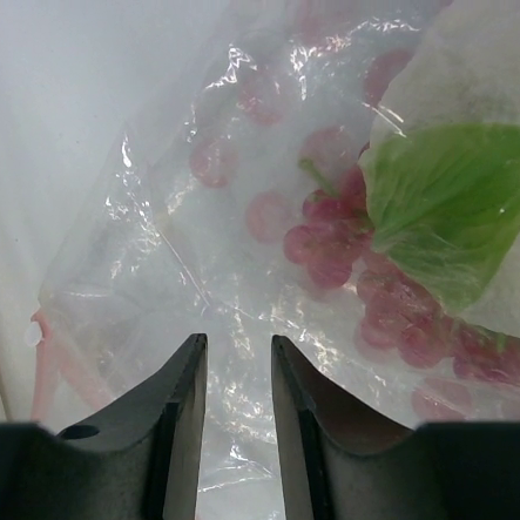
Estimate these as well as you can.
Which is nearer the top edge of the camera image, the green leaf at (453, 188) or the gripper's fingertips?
the green leaf at (453, 188)
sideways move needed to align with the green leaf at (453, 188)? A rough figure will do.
2 inches right
